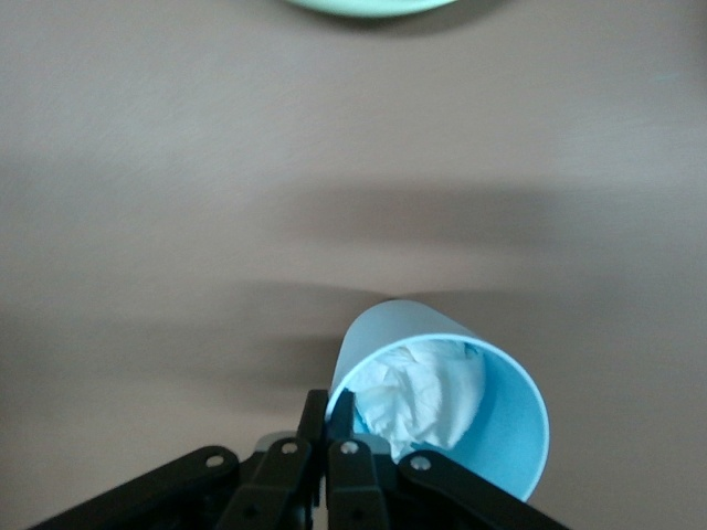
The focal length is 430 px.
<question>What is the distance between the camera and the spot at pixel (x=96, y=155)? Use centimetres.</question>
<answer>21.1 cm</answer>
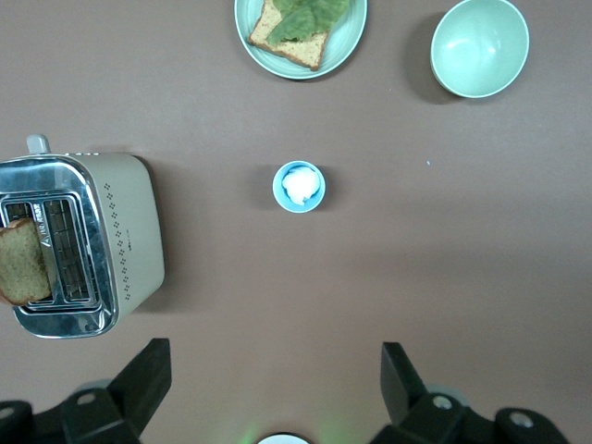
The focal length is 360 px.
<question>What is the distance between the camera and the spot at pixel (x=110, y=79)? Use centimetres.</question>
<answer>59.2 cm</answer>
